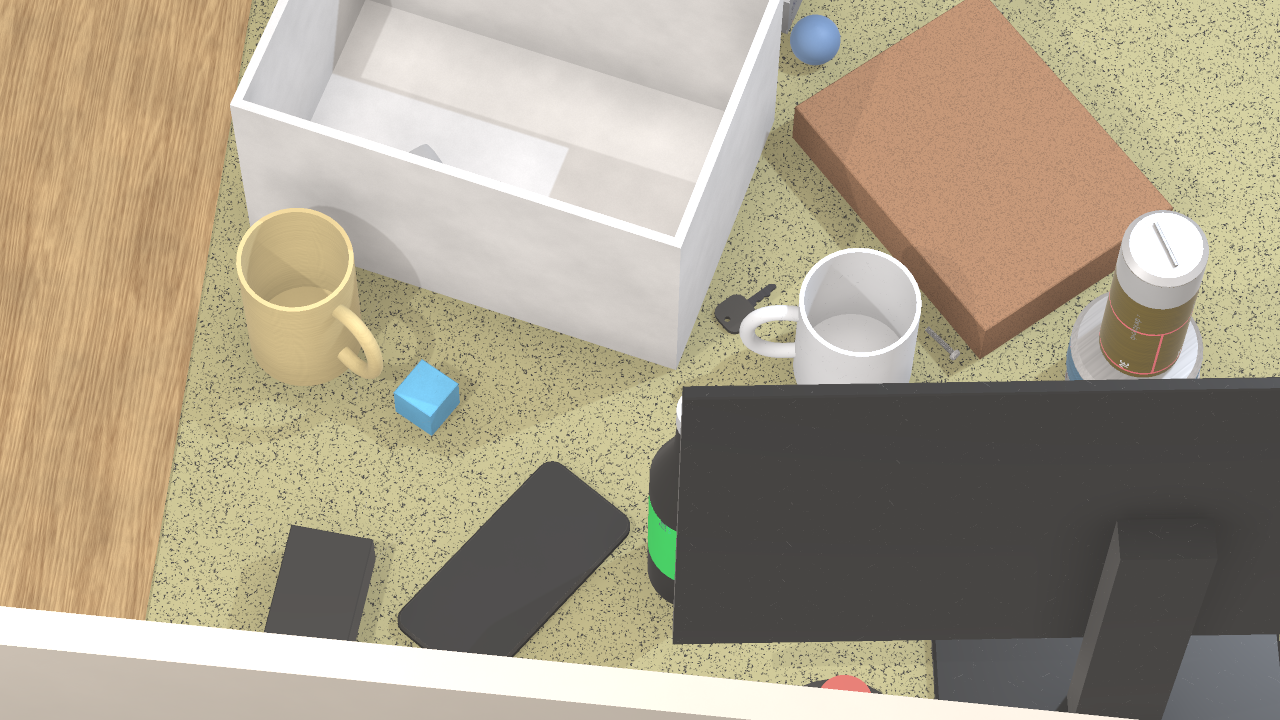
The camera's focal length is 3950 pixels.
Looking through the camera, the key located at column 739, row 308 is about 8.6 feet away.
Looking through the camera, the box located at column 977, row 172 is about 8.6 feet away.
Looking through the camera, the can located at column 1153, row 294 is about 7.9 feet away.
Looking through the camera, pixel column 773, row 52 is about 8.4 feet away.
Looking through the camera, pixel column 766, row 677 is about 8.2 feet away.
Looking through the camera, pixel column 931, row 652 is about 8.2 feet away.
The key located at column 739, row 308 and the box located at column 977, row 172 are 0.6 feet apart.
